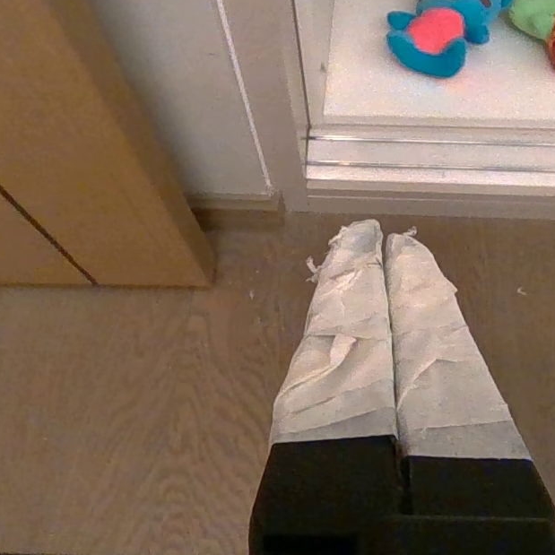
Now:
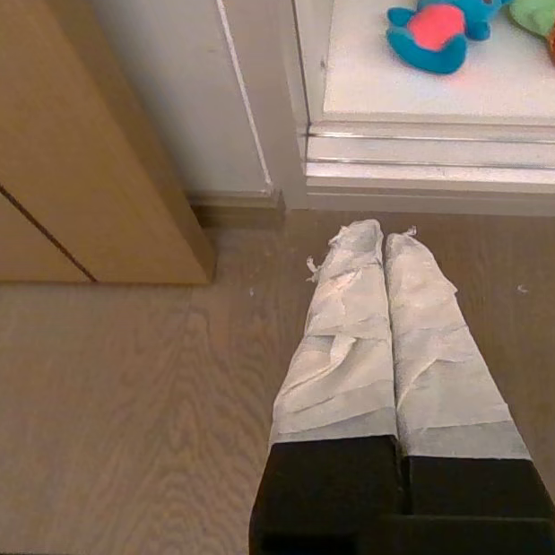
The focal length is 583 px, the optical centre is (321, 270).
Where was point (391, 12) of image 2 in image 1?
[391, 15]
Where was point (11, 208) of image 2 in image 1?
[12, 210]
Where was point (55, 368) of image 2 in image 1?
[55, 370]
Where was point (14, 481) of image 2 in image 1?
[15, 483]
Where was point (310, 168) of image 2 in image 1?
[311, 170]
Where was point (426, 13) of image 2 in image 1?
[425, 17]
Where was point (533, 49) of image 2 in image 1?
[532, 53]
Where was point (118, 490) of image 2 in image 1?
[119, 492]
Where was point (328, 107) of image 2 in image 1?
[328, 110]
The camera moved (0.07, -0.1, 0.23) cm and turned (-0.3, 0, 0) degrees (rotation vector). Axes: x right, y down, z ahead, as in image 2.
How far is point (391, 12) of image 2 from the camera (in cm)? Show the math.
In image 1: (391, 15)
Lens distortion: small
With the camera's turn undone = (391, 15) rotated by (0.3, 0, 0) degrees = (391, 11)
Shift in y = 11 - 12 = -1 px, too small to triangulate
Depth ≈ 85.0 cm
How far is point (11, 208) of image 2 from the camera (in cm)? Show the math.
In image 1: (12, 210)
Lens distortion: small
With the camera's turn undone = (12, 210) rotated by (0.3, 0, 0) degrees = (12, 207)
Shift in x = 12 - 11 = 1 px, too small to triangulate
Depth ≈ 61.0 cm
